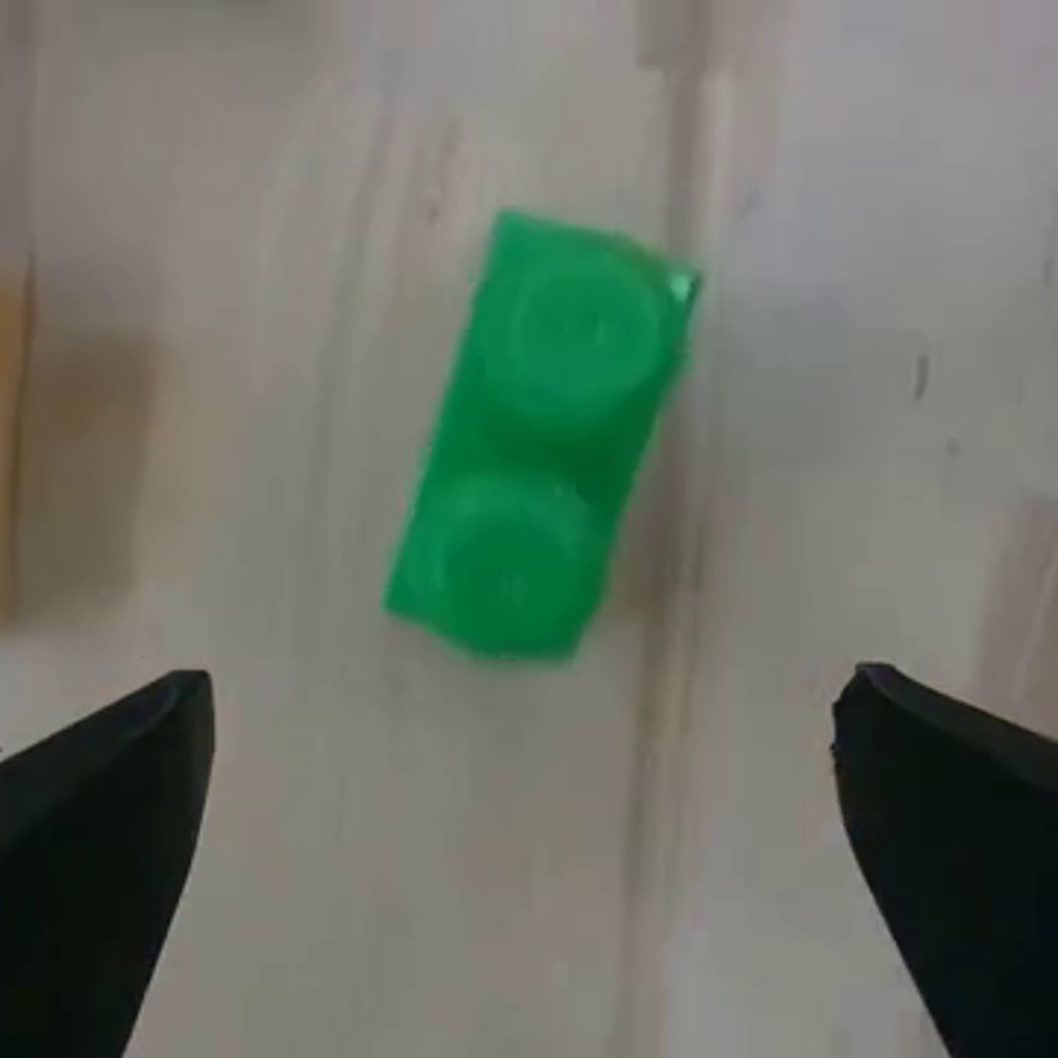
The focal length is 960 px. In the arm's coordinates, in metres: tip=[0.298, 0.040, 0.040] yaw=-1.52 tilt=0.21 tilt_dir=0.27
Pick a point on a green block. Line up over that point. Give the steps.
Green block: at (536, 433)
Going straight down, the gripper lands at: (516, 659)
Offset right in the image ≈ 0.002 m
Offset up in the image ≈ 0.030 m
Image right, in the arm's axes = (cos(yaw), sin(yaw)) = (cos(-1.52), sin(-1.52)) = (0.051, -0.999)
Image up, in the arm's axes = (-sin(yaw), cos(yaw)) = (0.999, 0.051)
Move = offset right * image right + offset up * image up = 0.002 * (0.051, -0.999) + 0.030 * (0.999, 0.051) = (0.030, 0.000) m
New position = tip + move = (0.298, 0.040) + (0.030, 0.000) = (0.328, 0.040) m
Distance to move = sqrt(0.030^2 + 0.000^2) = 0.030 m
Already lined up (within 0.02 m)? 0.030 >= 0.02, so no
